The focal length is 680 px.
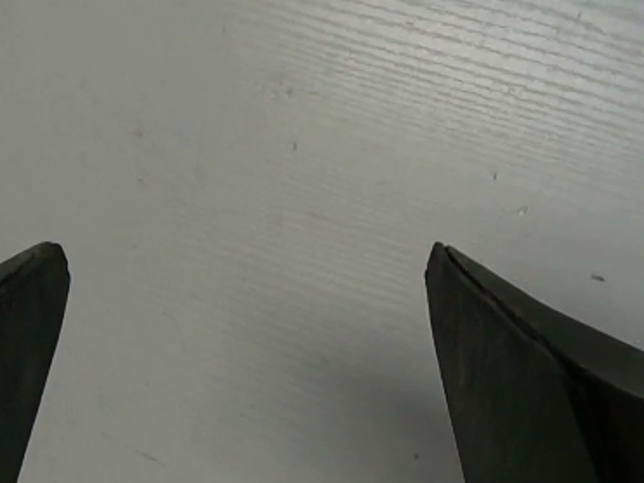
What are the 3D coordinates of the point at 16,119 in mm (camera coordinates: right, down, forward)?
(-154, -61, 329)

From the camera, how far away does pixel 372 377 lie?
11.11 inches

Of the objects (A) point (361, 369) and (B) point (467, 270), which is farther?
(A) point (361, 369)

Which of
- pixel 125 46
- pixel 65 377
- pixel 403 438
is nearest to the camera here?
pixel 403 438

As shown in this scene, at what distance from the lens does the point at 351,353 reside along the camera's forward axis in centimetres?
28.4

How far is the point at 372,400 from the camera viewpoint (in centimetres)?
28.3

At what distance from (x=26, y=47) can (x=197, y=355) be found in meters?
0.174

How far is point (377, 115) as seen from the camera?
27.4cm

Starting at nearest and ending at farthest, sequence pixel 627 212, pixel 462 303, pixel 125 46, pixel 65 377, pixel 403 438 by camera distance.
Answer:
pixel 462 303 < pixel 627 212 < pixel 403 438 < pixel 125 46 < pixel 65 377

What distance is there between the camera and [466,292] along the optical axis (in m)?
0.125

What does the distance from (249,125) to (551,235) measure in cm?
13.0

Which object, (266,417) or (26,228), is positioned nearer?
(266,417)

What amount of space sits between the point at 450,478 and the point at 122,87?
220 millimetres

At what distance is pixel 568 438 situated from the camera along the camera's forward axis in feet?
0.278

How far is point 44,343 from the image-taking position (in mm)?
135

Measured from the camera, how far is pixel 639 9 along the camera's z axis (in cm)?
24.2

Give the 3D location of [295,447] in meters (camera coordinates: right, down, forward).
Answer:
(-0.011, 0.087, 0.295)

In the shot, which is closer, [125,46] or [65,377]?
[125,46]

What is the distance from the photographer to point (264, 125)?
289mm

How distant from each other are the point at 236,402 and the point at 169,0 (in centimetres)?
18.2

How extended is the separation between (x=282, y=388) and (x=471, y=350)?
183mm

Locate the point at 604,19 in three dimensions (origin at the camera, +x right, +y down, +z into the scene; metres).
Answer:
(0.102, -0.080, 0.246)

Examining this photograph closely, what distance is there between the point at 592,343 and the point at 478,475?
3.7 centimetres
